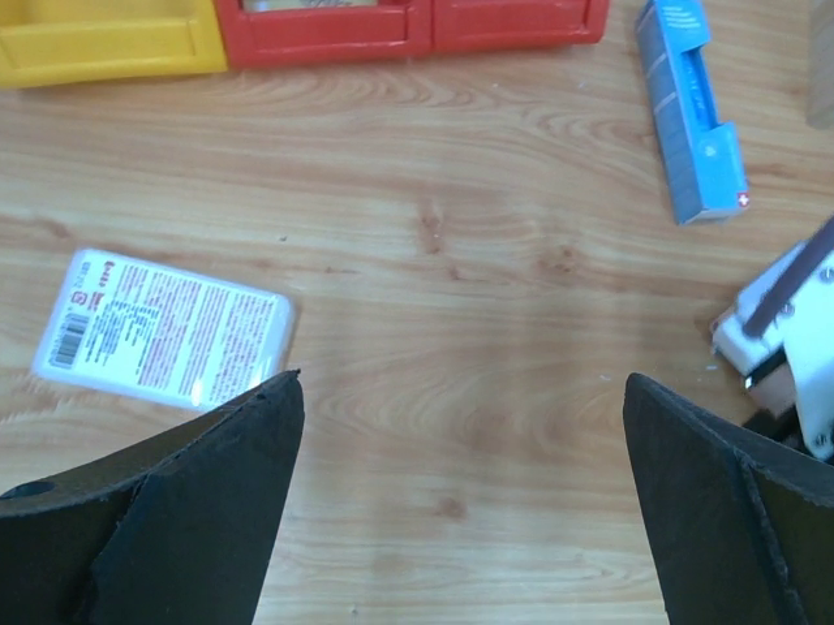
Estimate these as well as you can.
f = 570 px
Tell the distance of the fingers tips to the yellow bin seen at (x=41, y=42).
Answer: 303 millimetres
